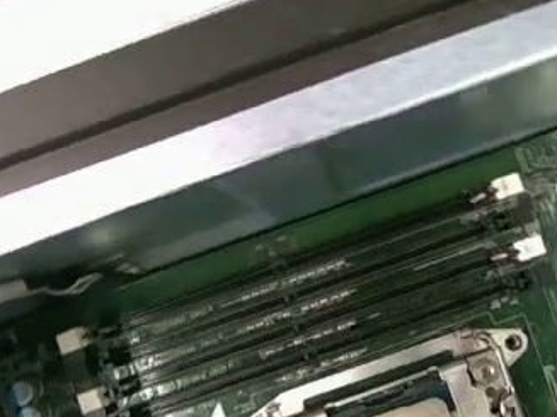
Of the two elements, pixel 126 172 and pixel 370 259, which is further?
pixel 370 259

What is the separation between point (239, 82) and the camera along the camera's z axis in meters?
0.083

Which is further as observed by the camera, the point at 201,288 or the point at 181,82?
the point at 201,288

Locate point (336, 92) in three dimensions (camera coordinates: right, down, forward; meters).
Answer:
(0.007, -0.014, 0.082)

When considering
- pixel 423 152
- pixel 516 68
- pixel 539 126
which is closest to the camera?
pixel 516 68

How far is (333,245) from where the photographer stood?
8.93 inches

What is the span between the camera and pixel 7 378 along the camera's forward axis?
239mm

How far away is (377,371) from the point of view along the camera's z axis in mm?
220

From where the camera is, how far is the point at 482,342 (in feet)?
0.710

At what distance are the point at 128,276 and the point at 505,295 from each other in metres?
0.125

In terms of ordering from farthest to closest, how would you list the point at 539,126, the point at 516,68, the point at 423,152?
the point at 539,126
the point at 423,152
the point at 516,68

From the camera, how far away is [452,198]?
224 millimetres

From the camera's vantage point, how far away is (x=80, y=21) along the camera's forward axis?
0.276 metres

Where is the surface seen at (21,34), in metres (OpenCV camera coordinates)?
(-0.099, -0.067, 0.278)

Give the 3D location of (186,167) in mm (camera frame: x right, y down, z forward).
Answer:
(-11, -5, 84)

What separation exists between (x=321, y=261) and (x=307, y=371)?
3.8 centimetres

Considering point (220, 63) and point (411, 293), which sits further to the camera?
point (411, 293)

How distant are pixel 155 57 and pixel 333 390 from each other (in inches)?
6.38

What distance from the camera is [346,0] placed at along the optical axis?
8.1 centimetres

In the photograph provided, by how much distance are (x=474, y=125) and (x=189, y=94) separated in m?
0.113

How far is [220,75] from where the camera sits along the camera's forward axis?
83mm
